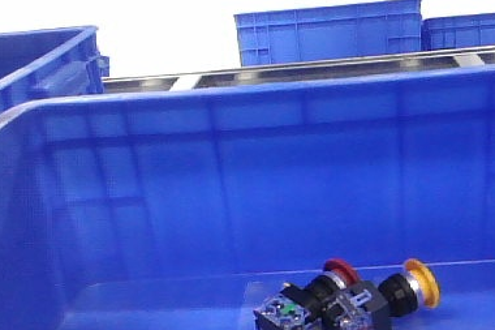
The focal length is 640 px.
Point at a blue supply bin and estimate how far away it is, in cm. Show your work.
Pixel: (370, 29)
Endpoints: (238, 40), (420, 24)
Span in the image = √((420 - 238)² + (40 - 24)²) = 183 px
True span ≈ 42.0 cm
Distance = focal length · true span / span in the image = 640 · 42.0 / 183 = 146.9 cm
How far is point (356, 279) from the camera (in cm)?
46.8
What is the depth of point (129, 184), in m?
0.502
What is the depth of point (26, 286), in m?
0.452
